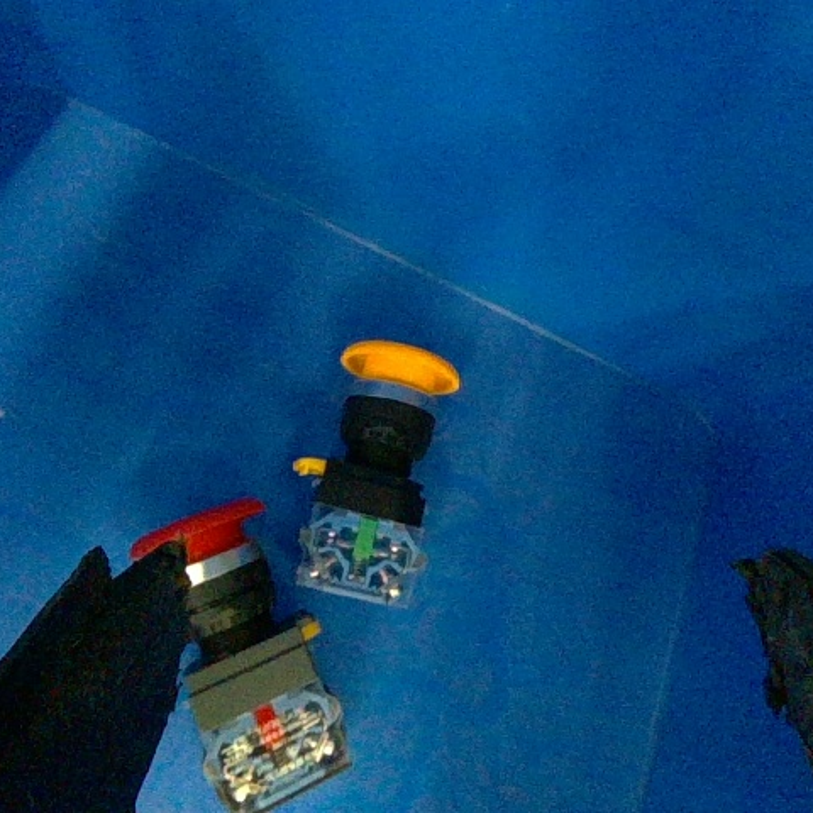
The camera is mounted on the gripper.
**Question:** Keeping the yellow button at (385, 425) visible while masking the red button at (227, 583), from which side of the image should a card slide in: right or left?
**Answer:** left

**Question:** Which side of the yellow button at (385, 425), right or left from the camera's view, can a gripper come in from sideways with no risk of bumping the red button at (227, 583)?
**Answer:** right

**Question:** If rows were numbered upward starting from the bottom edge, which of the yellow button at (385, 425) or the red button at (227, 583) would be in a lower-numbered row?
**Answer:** the red button

